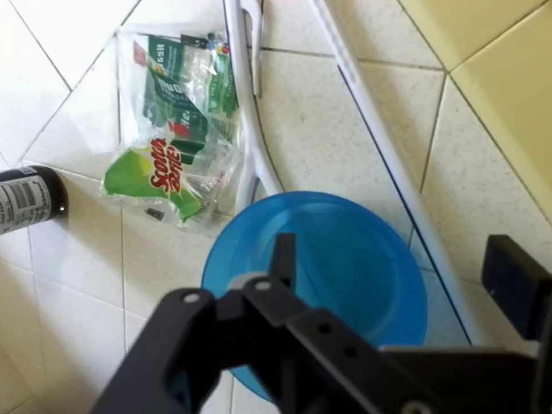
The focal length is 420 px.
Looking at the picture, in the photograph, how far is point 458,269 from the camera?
0.729ft

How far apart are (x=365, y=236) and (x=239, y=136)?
0.312ft

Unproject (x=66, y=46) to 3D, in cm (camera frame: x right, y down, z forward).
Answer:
(-14.5, -11.3, 30.9)

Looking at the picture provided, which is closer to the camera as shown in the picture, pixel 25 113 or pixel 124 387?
pixel 124 387

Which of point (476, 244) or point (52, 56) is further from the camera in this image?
point (52, 56)

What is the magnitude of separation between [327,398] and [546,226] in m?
0.171

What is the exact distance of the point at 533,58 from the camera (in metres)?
0.182

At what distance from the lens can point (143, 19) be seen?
0.273 m

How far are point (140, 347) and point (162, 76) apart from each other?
0.204 m

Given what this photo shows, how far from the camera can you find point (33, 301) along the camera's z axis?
15.91 inches

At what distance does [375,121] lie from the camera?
0.724 ft

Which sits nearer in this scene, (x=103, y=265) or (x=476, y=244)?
(x=476, y=244)

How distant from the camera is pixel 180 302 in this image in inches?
4.38

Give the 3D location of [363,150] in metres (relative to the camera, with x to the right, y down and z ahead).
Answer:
(0.048, -0.031, 0.229)

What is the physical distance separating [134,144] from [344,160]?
129 mm

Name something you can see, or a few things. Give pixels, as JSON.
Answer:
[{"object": "white hanger", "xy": [402, 173]}]

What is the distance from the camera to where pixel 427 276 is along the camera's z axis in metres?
0.231

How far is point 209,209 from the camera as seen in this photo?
10.93 inches
